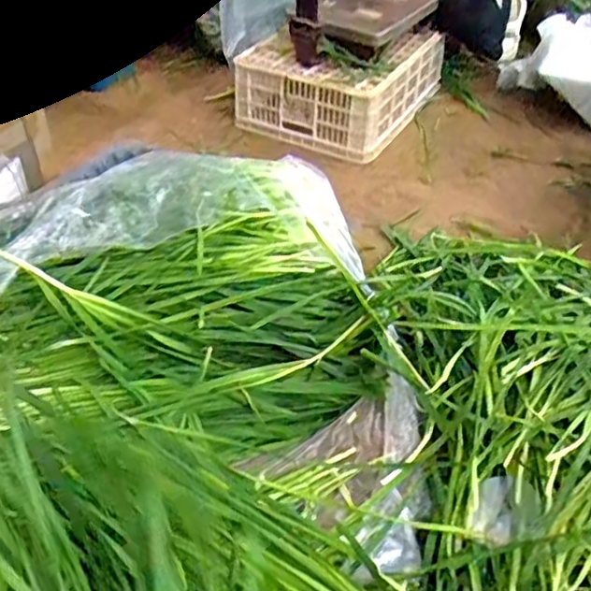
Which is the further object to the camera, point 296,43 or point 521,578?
point 296,43

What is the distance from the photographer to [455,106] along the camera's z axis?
1.790 m

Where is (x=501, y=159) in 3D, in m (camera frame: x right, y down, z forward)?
(0.556, -0.367, 1.687)

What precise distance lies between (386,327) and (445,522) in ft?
0.786

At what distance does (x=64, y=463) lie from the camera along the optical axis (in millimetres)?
677

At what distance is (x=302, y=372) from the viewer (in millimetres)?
807

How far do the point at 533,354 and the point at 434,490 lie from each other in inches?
8.13

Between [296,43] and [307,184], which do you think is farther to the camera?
[296,43]

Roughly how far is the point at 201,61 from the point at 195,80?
0.201ft

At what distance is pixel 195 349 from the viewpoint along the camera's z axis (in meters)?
0.778

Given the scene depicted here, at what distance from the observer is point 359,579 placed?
63.0 centimetres

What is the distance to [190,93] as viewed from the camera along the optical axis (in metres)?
1.962

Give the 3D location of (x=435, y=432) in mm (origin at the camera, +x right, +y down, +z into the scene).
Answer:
(166, 163, 744)

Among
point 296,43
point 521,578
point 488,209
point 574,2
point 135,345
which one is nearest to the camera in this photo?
point 521,578

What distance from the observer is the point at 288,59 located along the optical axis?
63.03 inches

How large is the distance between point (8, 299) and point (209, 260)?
0.843 ft

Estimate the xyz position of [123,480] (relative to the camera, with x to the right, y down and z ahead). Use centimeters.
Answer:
(-18.4, 19.8, 67.2)

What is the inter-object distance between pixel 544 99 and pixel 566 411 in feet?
4.500

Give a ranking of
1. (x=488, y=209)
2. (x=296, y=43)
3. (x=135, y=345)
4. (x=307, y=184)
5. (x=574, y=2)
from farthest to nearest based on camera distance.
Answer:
(x=574, y=2) > (x=296, y=43) > (x=488, y=209) > (x=307, y=184) > (x=135, y=345)

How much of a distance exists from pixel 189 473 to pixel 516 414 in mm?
387

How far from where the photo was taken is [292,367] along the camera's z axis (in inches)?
31.74

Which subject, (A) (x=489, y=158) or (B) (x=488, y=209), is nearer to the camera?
(B) (x=488, y=209)

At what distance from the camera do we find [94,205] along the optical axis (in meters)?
0.793
